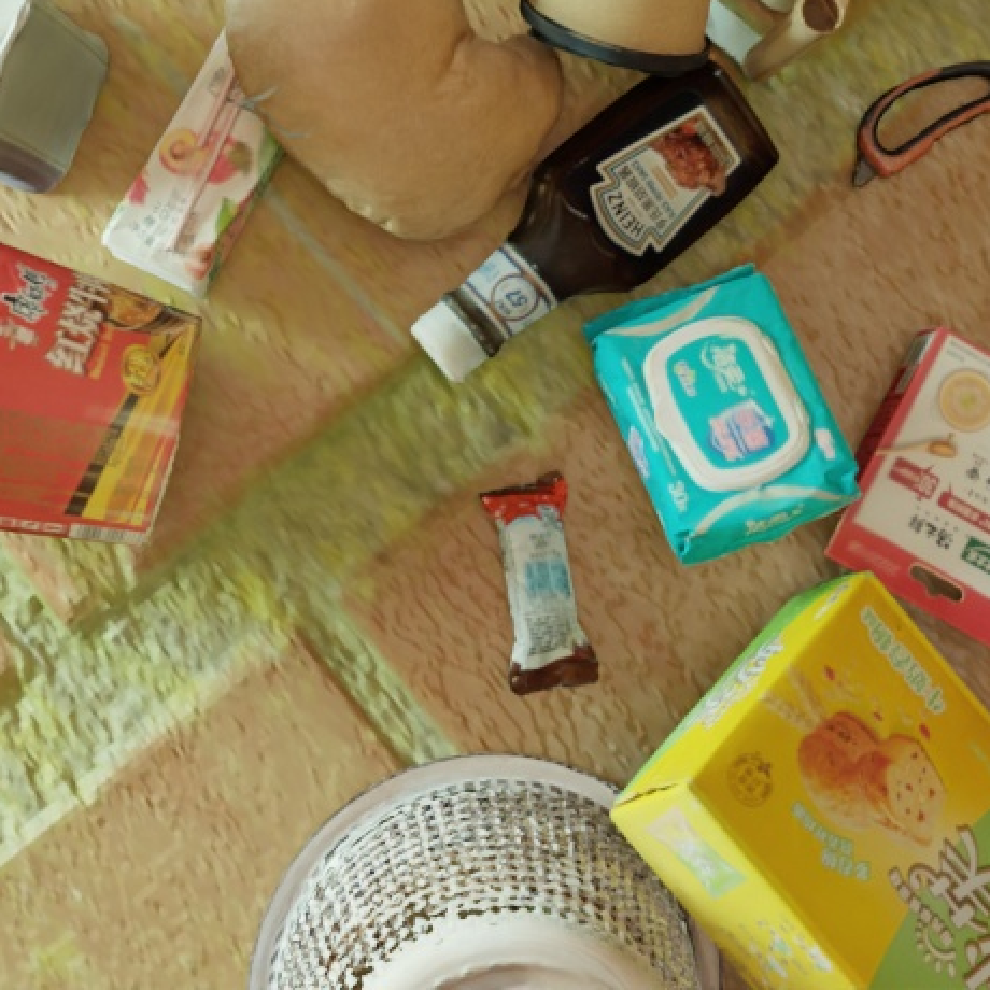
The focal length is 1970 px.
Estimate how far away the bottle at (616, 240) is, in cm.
95.6
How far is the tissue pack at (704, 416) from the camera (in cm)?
94.1
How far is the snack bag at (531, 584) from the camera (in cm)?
95.1
